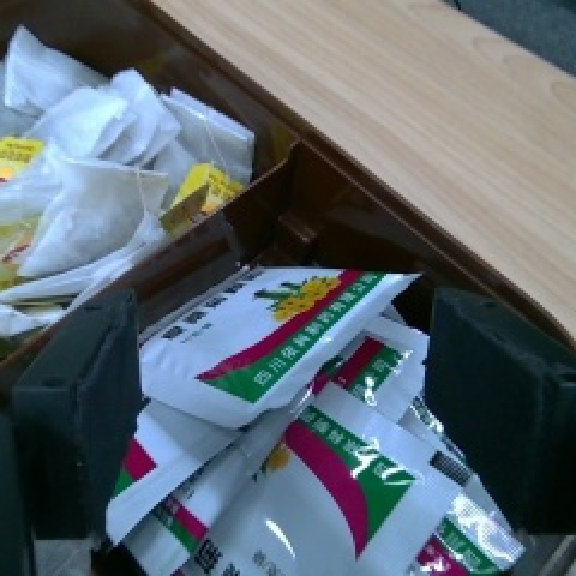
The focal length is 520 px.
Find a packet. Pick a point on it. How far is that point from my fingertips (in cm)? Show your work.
Where the fingertips would meet: at (280, 318), depth ≈ 11.2 cm
Packet: at (231, 361), depth ≈ 15.0 cm
Forward = object depth - fingertip depth = 15.0 - 11.2 = 3.8 cm
Right of the fingertips ≈ -1.1 cm
Down from the fingertips ≈ 1.5 cm
Total distance = sqrt(forward^2 + right^2 + down^2) = sqrt(3.8^2 + (-1.1)^2 + 1.5^2) = 4.2 cm
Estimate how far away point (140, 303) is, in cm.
16.7
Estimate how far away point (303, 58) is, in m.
0.28
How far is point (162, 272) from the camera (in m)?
0.16
